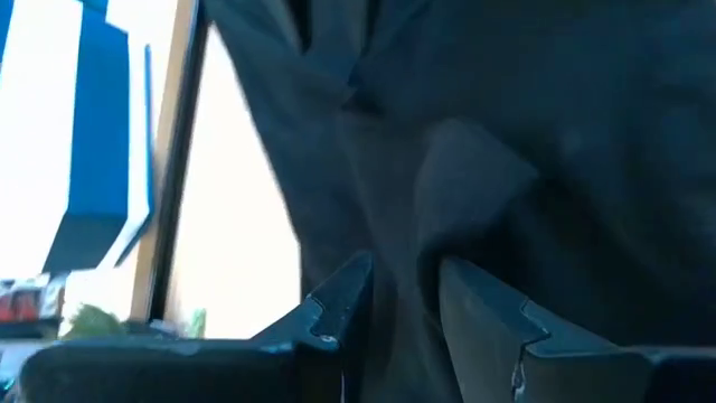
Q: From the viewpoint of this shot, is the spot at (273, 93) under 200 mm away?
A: no
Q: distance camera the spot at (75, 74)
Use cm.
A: 47.2 cm
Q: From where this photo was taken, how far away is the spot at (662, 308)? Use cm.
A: 12.0 cm
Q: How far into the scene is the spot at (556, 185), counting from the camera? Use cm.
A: 14.2 cm
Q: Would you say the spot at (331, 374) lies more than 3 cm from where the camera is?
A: yes
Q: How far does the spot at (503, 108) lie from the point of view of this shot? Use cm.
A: 16.1 cm
